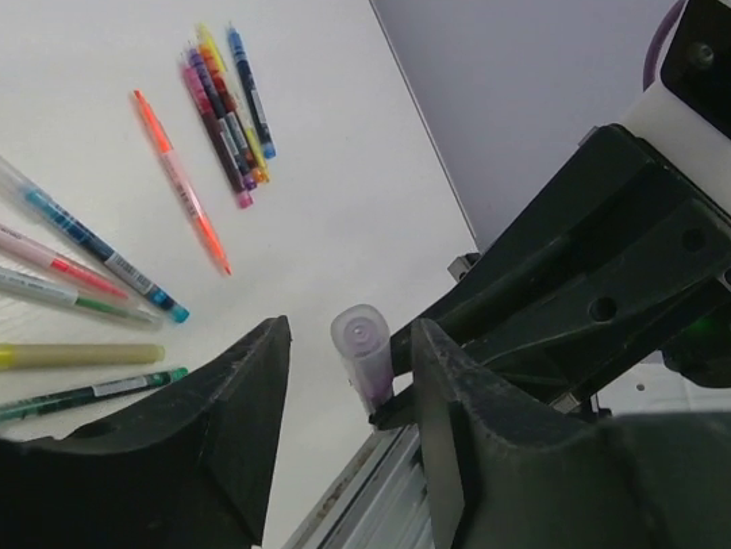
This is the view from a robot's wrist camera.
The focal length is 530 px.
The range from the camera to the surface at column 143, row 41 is 0.371 m.
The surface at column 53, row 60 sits 0.312 m from the camera.
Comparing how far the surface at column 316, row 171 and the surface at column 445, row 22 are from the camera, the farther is the surface at column 445, row 22.
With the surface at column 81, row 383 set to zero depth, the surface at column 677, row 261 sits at -0.114 m.
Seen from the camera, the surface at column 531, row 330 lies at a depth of 0.169 m.
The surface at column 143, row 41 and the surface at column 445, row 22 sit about 0.463 m from each other.
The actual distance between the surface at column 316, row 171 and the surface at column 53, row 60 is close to 0.231 m.
